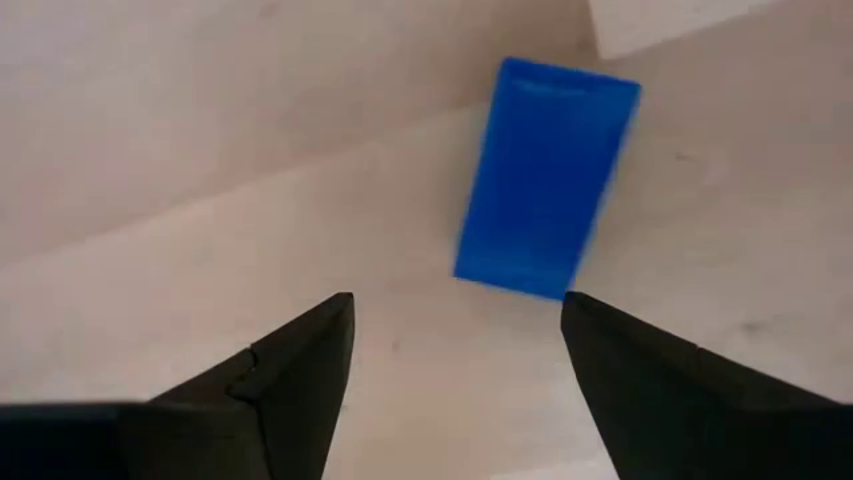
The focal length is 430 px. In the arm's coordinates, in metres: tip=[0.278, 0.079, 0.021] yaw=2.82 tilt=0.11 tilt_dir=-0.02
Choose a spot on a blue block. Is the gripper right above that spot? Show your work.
Blue block: pixel (561, 107)
Where the gripper would land: (467, 277)
Error right in the picture ≈ 0.020 m
Error up in the picture ≈ 0.048 m
Picture right, in the arm's axes = (cos(yaw), sin(yaw)) = (cos(2.82), sin(2.82)) = (-0.949, 0.316)
Picture up, in the arm's axes = (-sin(yaw), cos(yaw)) = (-0.316, -0.949)
Move = error right × picture right + error up × picture up = 0.020 × (-0.949, 0.316) + 0.048 × (-0.316, -0.949) = (-0.034, -0.039) m
Target = tip + move = (0.278, 0.079) + (-0.034, -0.039) = (0.244, 0.040) m
Distance to move = √((-0.034)² + (-0.039)²) = 0.052 m
Lined up (within 0.02 m)? 0.052 ≥ 0.02, so no
